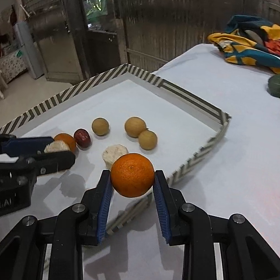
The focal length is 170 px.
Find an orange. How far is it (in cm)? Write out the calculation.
Location: (132, 174)
Edge pixels: (130, 152), (135, 197)
Span in the image = √((135 − 130)² + (197 − 152)²) = 45 px
Real span ≈ 3.1 cm
Distance from the camera = focal length × real span ÷ span in the image = 170 × 3.1 ÷ 45 = 11.7 cm
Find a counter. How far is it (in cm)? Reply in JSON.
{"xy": [251, 157], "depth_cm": 18.1}
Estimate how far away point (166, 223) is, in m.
0.072
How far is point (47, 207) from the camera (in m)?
0.166
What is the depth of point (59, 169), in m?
0.135
